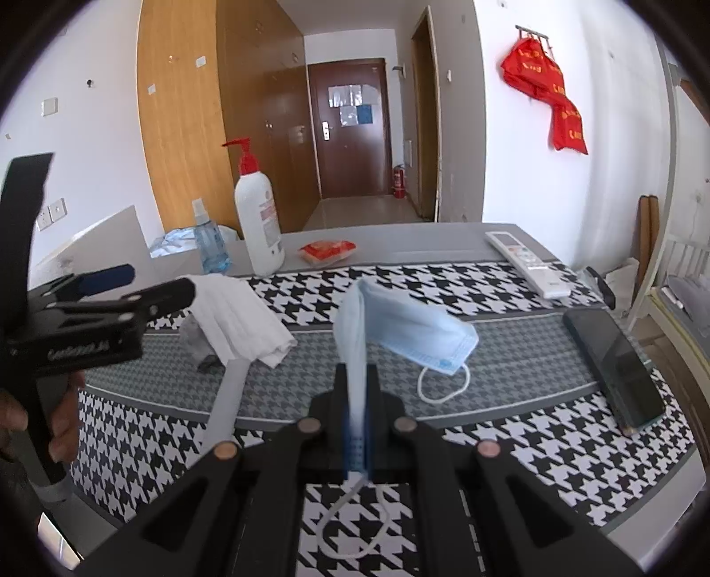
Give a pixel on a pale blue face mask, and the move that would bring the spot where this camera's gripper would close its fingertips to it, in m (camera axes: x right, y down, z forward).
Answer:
(401, 326), offset (0.023, -0.023, 0.013)

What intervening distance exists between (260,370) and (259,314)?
0.065 m

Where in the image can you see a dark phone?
[614, 362]

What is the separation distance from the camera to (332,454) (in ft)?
0.226

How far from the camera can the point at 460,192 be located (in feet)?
4.841

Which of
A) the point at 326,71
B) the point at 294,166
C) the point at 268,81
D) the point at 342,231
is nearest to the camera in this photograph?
the point at 342,231

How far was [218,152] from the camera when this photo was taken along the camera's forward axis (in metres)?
1.136

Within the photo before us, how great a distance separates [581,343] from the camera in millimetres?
204

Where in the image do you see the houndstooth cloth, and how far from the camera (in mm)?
(554, 466), 125 mm

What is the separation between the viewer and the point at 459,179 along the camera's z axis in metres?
1.447

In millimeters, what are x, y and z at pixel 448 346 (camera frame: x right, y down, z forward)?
(51, 25, 142)

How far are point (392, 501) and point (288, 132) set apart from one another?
2.694 meters

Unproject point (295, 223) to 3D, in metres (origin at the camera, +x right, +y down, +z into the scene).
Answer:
(-0.562, -0.734, 2.436)

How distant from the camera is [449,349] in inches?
5.64

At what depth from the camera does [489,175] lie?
42.43 inches

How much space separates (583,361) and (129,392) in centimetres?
47.4

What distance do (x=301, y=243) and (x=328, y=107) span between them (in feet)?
11.598

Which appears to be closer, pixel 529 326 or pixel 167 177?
pixel 529 326

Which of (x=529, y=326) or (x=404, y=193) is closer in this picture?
(x=529, y=326)

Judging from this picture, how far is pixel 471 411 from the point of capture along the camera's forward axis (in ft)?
0.592
